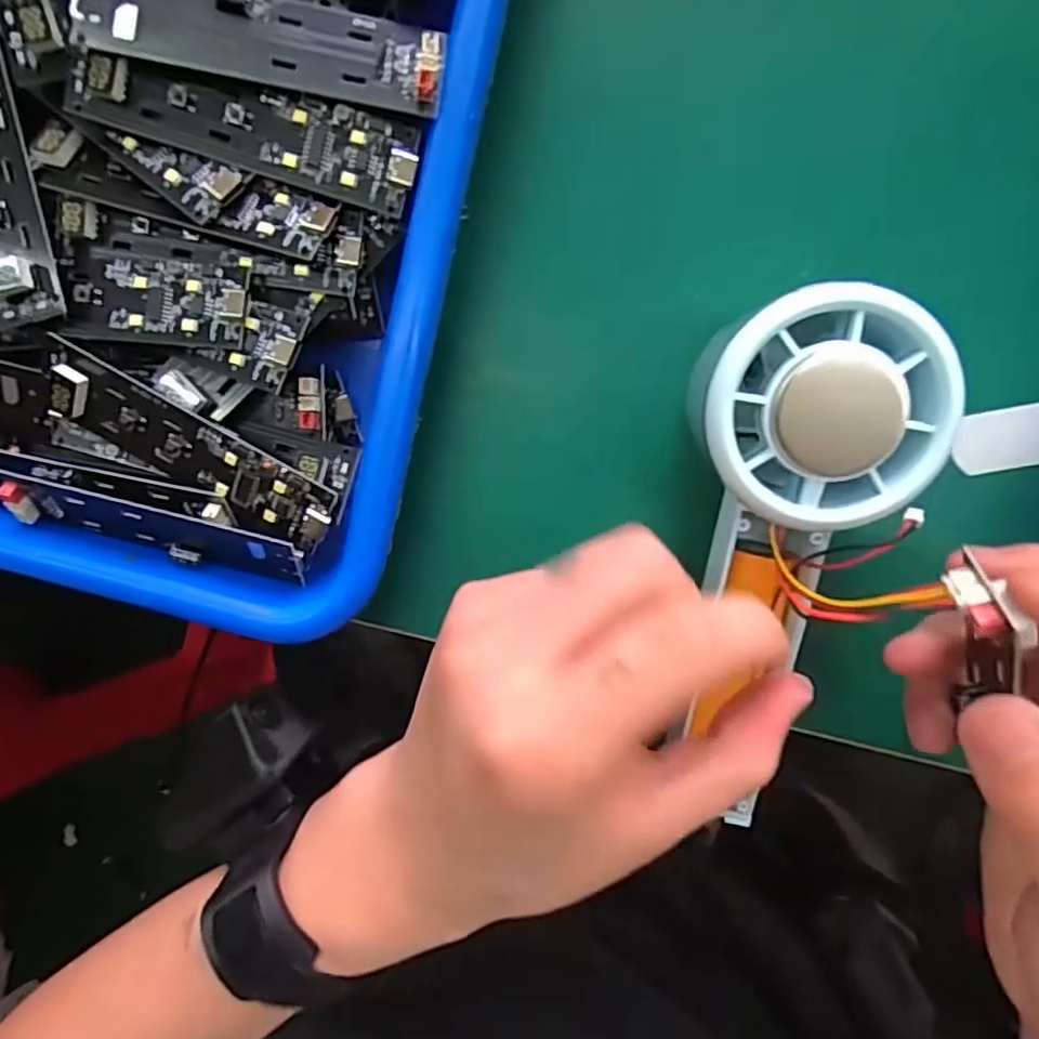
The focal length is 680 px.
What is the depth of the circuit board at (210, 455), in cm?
19.5
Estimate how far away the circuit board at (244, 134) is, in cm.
18.3
